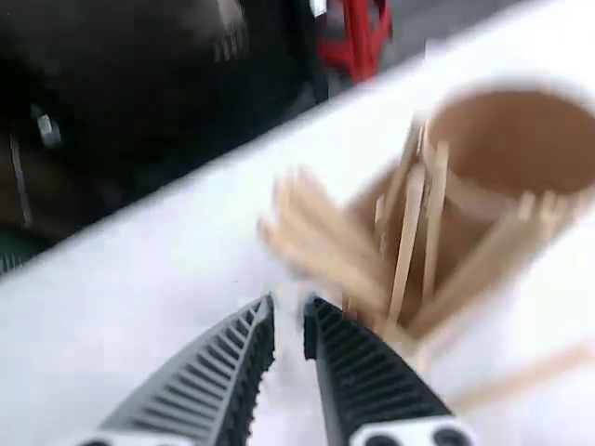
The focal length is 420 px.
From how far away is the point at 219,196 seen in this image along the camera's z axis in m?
0.377

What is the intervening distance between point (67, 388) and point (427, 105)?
1.245 ft

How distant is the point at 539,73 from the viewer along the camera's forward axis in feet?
1.159

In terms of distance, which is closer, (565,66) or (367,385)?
(367,385)

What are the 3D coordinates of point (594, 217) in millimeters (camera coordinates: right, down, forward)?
(209, -4, 296)

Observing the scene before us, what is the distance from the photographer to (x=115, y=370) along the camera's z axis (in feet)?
1.099

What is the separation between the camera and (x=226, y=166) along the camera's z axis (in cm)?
38.7

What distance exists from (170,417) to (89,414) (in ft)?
0.990

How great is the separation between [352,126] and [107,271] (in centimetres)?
25.2

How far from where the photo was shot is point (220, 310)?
1.096 feet

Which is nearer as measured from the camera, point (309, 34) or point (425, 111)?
point (425, 111)

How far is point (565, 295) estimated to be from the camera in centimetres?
28.1

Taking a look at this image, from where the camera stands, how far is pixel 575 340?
270 mm

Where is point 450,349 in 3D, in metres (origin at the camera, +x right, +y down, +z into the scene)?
(0.104, 0.085, 0.285)

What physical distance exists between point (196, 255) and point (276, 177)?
0.096m

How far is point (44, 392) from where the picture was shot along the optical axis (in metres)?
0.341
